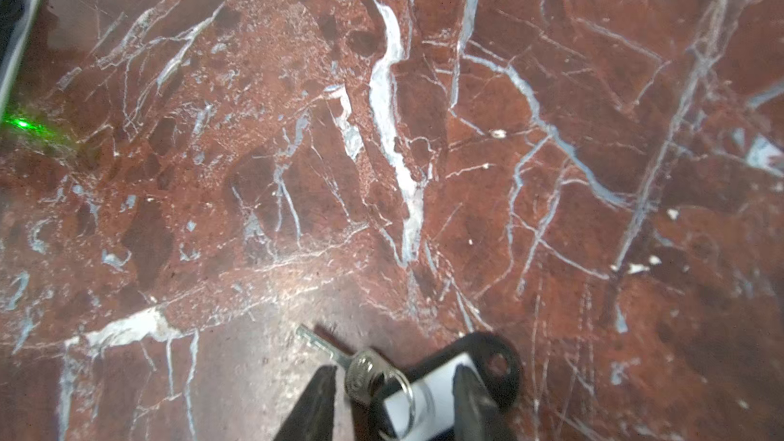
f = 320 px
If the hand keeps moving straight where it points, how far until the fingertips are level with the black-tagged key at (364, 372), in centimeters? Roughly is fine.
1 centimeter.

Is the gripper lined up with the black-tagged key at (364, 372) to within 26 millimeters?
Yes.

